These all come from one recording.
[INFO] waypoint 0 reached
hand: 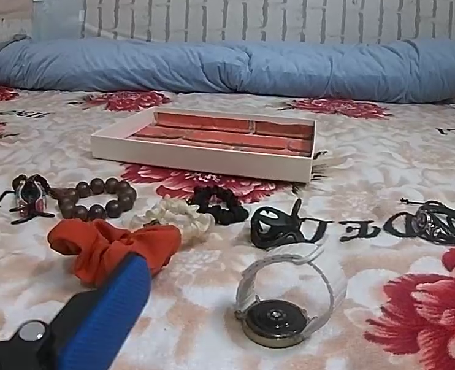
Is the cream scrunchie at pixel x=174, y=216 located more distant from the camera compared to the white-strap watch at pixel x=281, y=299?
Yes.
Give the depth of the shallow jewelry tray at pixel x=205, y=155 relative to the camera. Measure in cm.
Approximately 50.4 centimetres.
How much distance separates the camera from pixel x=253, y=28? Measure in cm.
Pixel x=253, y=28 sits about 143.3 centimetres away.
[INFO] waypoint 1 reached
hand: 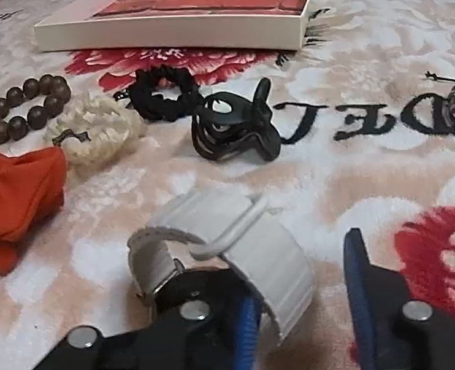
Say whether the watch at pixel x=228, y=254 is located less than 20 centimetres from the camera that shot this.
Yes.
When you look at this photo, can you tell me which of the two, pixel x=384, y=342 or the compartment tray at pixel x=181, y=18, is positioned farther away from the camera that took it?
The more distant is the compartment tray at pixel x=181, y=18.
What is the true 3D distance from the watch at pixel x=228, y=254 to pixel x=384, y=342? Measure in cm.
4.2 centimetres or so.
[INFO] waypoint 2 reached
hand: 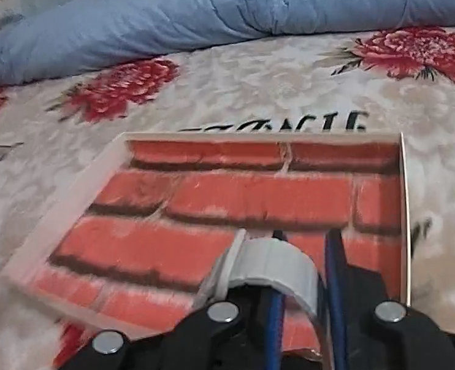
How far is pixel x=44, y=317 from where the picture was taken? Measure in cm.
The camera is 30.0 centimetres from pixel x=44, y=317.
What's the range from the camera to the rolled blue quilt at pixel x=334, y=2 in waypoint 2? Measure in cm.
It's roughly 63.6 centimetres from the lens.
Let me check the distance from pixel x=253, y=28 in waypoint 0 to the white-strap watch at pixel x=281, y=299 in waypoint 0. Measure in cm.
About 136.8 centimetres, straight-line.
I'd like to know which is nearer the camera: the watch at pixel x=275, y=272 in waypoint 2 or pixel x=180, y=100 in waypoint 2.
The watch at pixel x=275, y=272 in waypoint 2, it seems.
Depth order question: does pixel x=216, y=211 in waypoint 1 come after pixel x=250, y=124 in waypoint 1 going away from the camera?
No.
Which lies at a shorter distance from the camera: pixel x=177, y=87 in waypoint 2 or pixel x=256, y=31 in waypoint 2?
The closer one is pixel x=177, y=87 in waypoint 2.
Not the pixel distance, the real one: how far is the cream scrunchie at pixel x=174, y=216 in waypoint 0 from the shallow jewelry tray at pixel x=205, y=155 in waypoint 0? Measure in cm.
The distance is about 16.0 centimetres.
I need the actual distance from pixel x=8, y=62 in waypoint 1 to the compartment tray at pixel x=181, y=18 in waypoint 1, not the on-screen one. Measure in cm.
I get 25.1 centimetres.
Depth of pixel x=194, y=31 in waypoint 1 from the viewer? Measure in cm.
Estimated at 35.2 centimetres.
